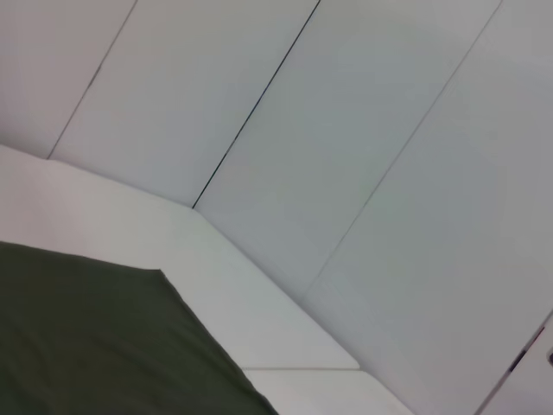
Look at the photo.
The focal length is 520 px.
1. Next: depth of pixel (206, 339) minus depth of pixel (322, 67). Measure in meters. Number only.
-0.47
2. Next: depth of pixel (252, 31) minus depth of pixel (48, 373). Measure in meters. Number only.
0.65
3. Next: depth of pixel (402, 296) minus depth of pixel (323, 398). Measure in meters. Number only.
0.22
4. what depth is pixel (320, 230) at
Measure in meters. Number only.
1.08
